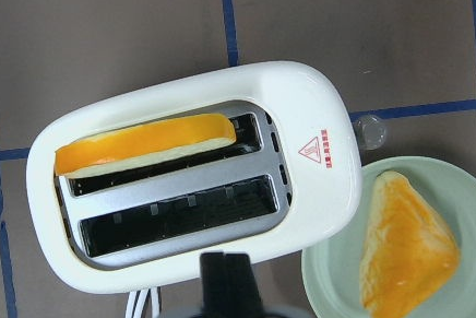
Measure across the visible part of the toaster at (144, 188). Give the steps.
Physical span ≈ 21.6 cm
Endpoints: (31, 217), (353, 136)
Span in the image = √((353 - 31)² + (217 - 136)²) = 332 px
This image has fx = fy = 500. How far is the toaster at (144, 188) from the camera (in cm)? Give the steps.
Distance from the camera = focal length × physical span / span in the image = 500 × 21.6 / 332 = 32.5 cm
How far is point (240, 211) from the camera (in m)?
0.343
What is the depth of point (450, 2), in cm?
48.4
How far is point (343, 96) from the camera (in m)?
0.490
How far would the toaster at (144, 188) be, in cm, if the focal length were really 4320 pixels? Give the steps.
Distance from the camera = focal length × physical span / span in the image = 4320 × 21.6 / 332 = 281.1 cm
